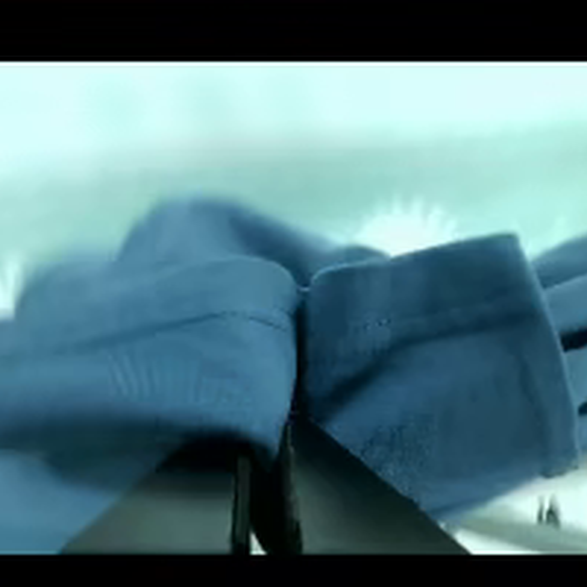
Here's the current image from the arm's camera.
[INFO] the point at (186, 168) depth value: 55.3 centimeters.
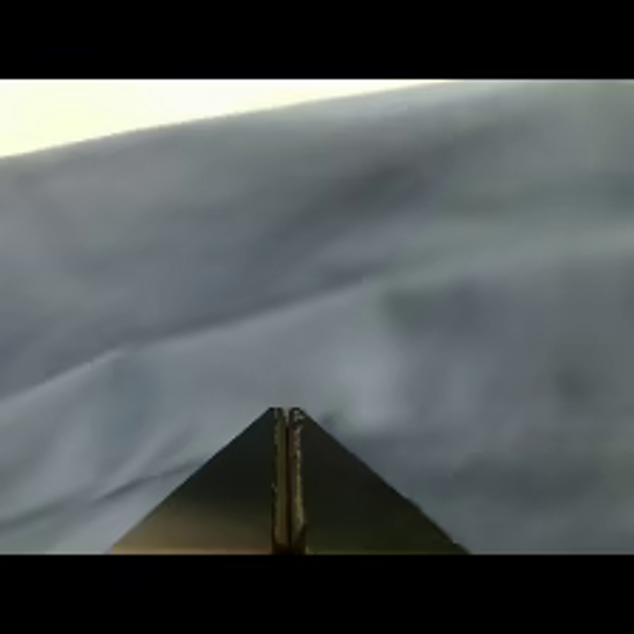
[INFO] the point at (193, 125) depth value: 23.5 centimeters.
